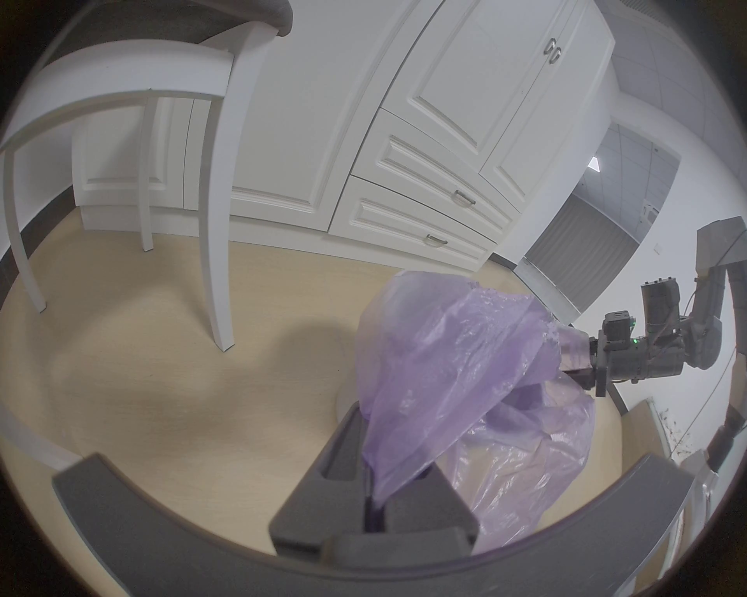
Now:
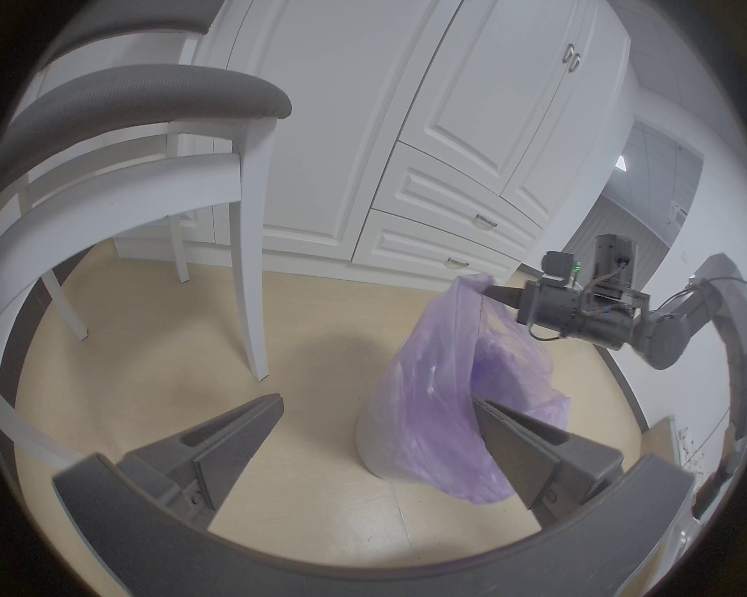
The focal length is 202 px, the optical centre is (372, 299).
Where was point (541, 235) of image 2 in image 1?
[517, 218]
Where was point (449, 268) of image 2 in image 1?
[428, 245]
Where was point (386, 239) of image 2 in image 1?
[365, 210]
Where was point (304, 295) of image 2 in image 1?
[276, 266]
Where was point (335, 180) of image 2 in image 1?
[314, 142]
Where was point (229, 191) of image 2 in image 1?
[215, 85]
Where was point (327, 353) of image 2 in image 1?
[301, 324]
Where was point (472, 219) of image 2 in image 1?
[451, 195]
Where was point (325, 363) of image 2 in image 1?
[299, 334]
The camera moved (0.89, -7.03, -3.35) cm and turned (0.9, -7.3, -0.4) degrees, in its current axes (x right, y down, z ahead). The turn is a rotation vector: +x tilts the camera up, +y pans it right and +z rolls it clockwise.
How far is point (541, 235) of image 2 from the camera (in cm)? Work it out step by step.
In image 1: (517, 218)
Lens distortion: too large to triangulate
Estimated depth ~ 72.4 cm
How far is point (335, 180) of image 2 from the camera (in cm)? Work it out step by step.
In image 1: (314, 142)
Lens distortion: too large to triangulate
Estimated depth ~ 43.4 cm
